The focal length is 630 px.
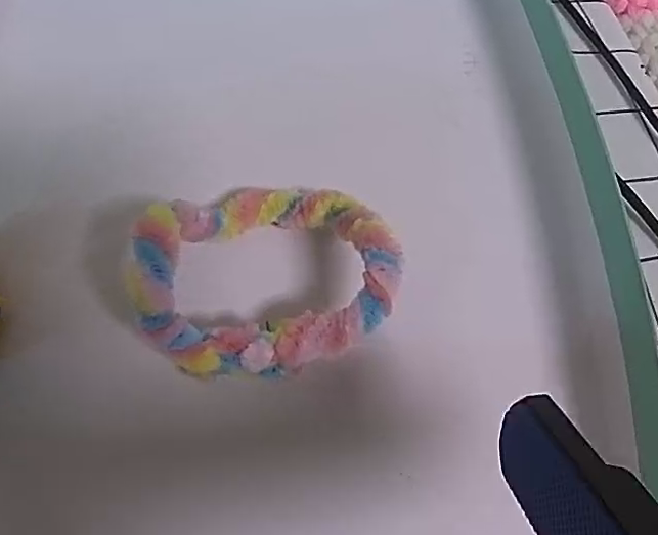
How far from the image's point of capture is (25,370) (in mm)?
157

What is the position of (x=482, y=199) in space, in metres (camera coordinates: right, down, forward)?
(0.047, -0.020, 0.187)

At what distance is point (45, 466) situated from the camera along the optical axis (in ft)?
0.483

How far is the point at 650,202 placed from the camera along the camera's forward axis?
0.647 ft

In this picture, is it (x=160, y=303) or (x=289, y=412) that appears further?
(x=289, y=412)

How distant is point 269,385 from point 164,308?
3.8cm

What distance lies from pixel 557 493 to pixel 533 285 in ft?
0.316

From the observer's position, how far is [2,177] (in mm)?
180

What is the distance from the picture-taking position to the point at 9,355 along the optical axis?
158mm

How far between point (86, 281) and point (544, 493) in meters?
0.132

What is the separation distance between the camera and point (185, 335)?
0.143 metres

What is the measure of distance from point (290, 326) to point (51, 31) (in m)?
0.147

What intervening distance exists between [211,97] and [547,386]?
0.136 meters

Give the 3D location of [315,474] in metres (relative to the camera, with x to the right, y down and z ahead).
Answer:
(-0.002, 0.052, 0.153)

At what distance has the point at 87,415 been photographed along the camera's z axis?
0.154m

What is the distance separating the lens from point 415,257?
17.8 cm

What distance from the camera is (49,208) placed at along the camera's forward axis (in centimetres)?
17.7

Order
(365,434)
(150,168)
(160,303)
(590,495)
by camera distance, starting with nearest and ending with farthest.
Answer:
(590,495)
(160,303)
(365,434)
(150,168)

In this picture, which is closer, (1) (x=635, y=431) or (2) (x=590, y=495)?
(2) (x=590, y=495)

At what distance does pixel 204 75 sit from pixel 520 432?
0.153 metres

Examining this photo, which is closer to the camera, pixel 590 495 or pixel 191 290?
pixel 590 495

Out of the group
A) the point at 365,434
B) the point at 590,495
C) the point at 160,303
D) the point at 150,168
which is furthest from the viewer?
the point at 150,168

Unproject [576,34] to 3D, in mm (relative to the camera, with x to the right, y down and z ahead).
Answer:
(102, -90, 227)
